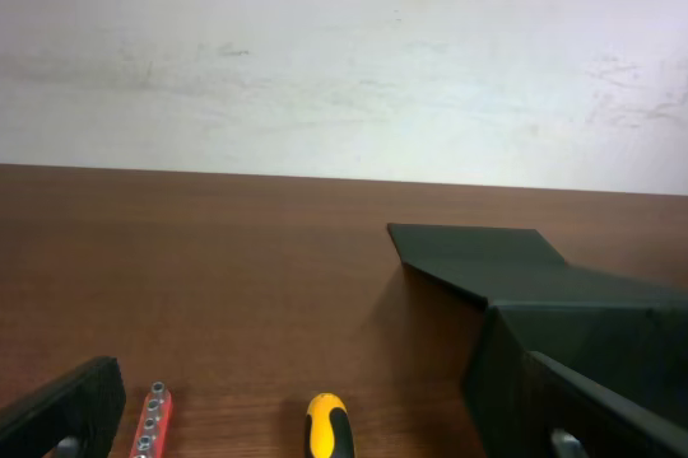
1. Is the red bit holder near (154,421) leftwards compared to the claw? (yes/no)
Yes.
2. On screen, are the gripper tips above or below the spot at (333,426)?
Above.
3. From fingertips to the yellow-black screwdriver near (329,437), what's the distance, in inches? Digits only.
6.4
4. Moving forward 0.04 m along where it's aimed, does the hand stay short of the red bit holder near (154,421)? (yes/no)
Yes.
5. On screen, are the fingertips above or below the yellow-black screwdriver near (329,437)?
Above.
